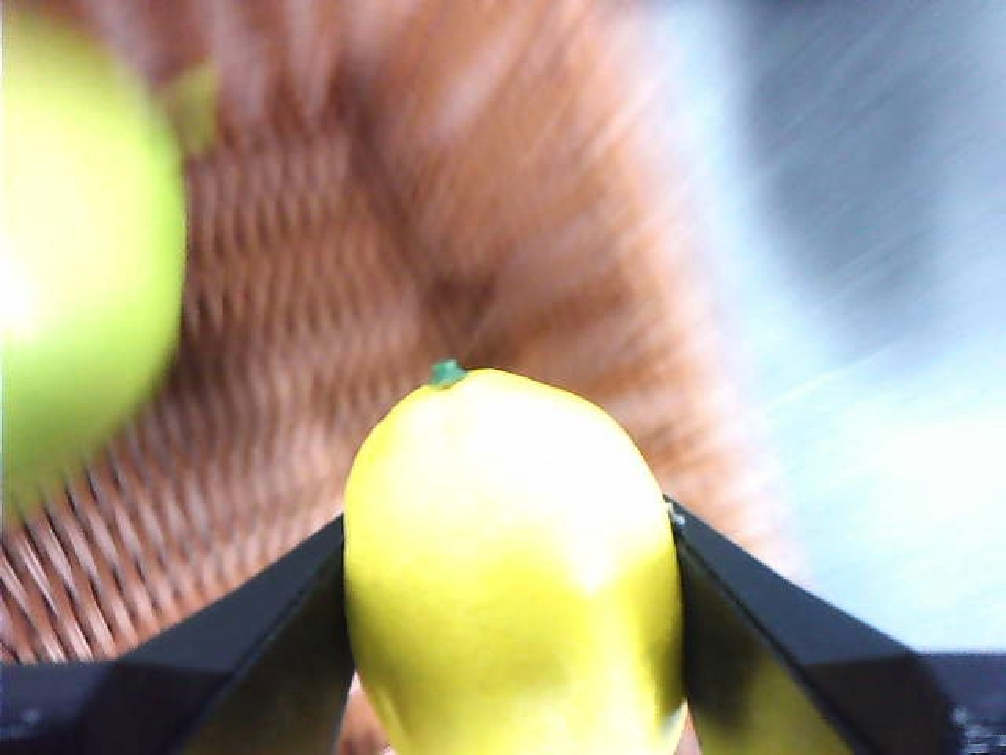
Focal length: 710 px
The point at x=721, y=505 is 6 cm above the table.
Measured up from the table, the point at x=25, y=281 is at 8 cm.
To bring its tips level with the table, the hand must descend 8 cm.
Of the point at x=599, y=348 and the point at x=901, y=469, the point at x=599, y=348 is higher.
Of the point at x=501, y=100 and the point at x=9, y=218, the point at x=9, y=218 is higher.
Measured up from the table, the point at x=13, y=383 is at 7 cm.
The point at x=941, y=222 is 0 cm above the table.
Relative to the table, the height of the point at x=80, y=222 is 7 cm.
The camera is 21 cm above the table.
